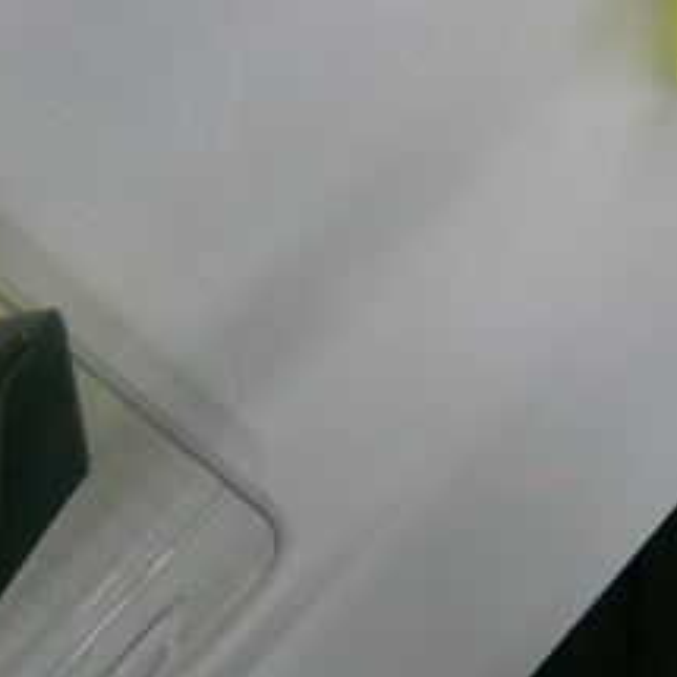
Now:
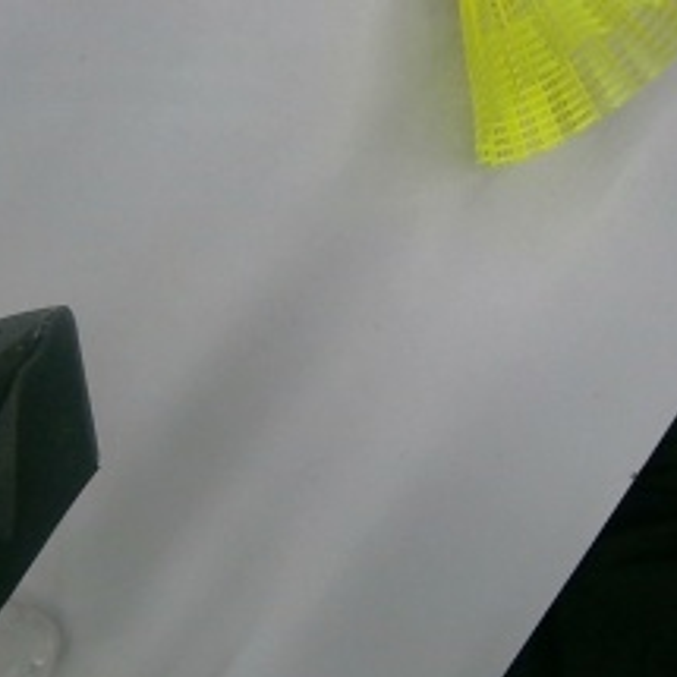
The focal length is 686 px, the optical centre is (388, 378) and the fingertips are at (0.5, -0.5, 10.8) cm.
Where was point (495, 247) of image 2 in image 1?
[673, 163]
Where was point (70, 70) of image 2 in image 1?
out of view
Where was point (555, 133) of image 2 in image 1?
out of view
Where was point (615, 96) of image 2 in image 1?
out of view
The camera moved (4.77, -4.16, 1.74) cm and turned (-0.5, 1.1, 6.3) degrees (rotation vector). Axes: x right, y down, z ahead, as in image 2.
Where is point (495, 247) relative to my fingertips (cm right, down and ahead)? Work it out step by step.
Match in image 1: (673, 163)
Lens distortion: small
Corrected for the turn = (673, 163) rotated by (0.5, -1.1, -6.3) degrees = (633, 129)
Parallax in x = 633 − 495 = 138 px
Pixels from centre = 633 − 388 = 245 px
Depth = (focal length × move right − pixels from centre × move ahead) ÷ parallax = (686 × 4.77 − 245 × 1.74) ÷ 138 = (3272.22 − 426.3) ÷ 138 = 2845.92 ÷ 138 = 20.6 cm
Right of the camera = (x − centre x) × depth ÷ focal length = (495 − 388) × 20.6 ÷ 686 = 3.2 cm
Down from the camera = (y − centre y) × depth ÷ focal length = (247 − 378) × 20.6 ÷ 686 = -3.9 cm
From the fingertips = (right, down, depth) − fingertips = (3.2, -3.9, 20.6) − (0.5, -0.5, 10.8) = (2.7, -3.4, 9.8) cm
Between the fingers? no
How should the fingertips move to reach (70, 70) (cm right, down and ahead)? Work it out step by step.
Match in image 1: out of view, so can't triangulate
Depth by eye ≈ 17.0 cm
Right of the camera = (x − centre x) × depth ÷ focal length = (70 − 388) × 17.0 ÷ 686 = -7.9 cm
Down from the camera = (y − centre y) × depth ÷ focal length = (70 − 378) × 17.0 ÷ 686 = -7.6 cm
From the fingertips = (right, down, depth) − fingertips = (-7.9, -7.6, 17.0) − (0.5, -0.5, 10.8) = (-8.4, -7.1, 6.2) cm
Between the fingers? no
